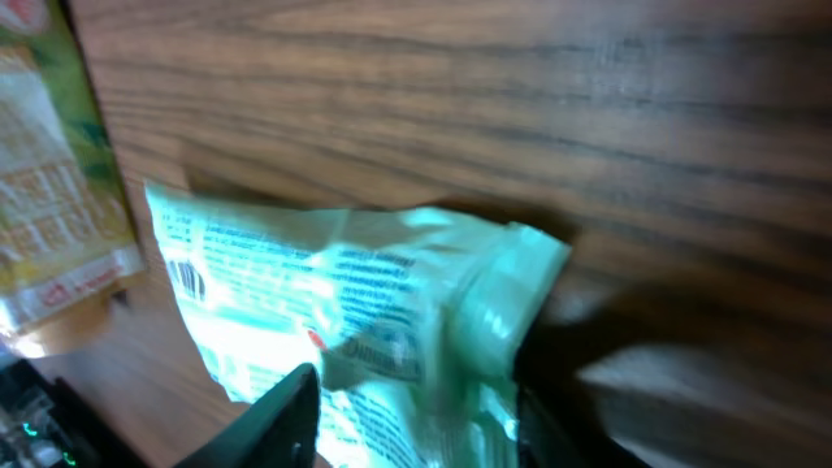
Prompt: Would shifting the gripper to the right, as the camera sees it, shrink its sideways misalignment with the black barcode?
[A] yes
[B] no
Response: [B]

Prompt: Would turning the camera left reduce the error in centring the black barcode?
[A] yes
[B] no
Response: [A]

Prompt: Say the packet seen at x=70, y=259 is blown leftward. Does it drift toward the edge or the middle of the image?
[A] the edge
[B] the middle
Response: [A]

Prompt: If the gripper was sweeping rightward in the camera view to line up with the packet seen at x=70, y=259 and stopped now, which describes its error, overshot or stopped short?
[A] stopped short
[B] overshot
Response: [B]

